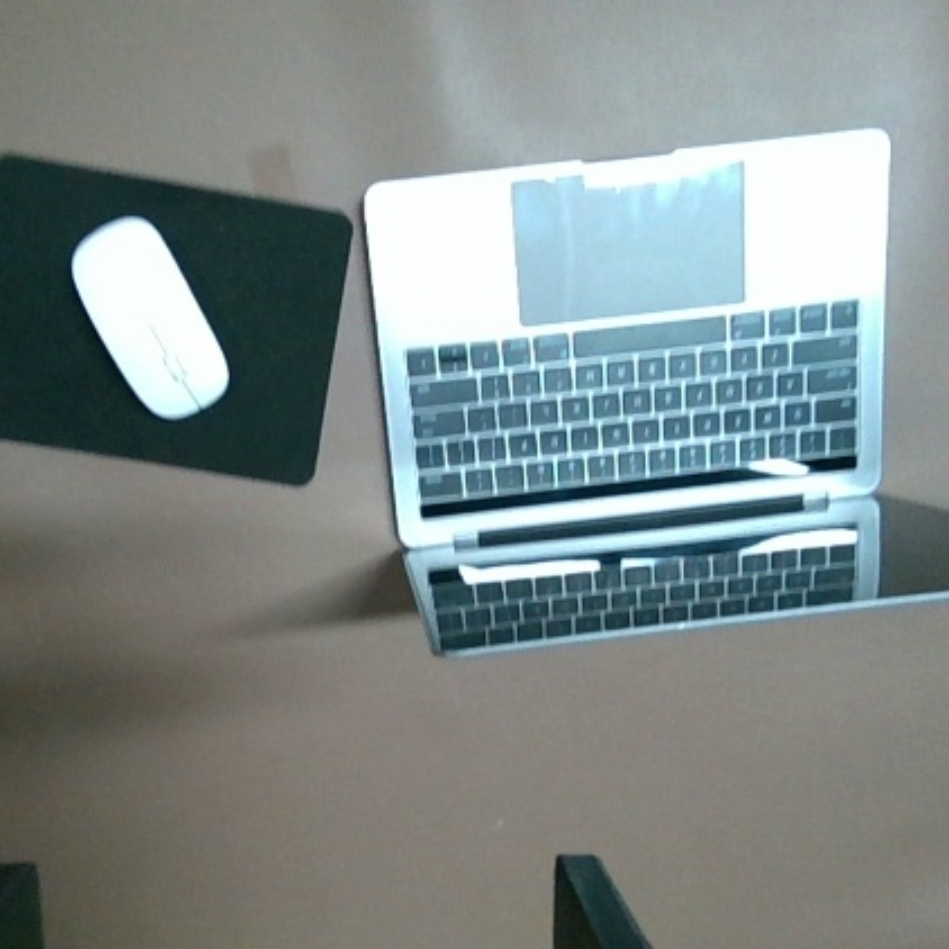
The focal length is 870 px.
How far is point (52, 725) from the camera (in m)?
0.564
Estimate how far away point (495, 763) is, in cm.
57.9
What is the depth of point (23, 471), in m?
0.527
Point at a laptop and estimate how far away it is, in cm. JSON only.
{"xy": [633, 349], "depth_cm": 51.5}
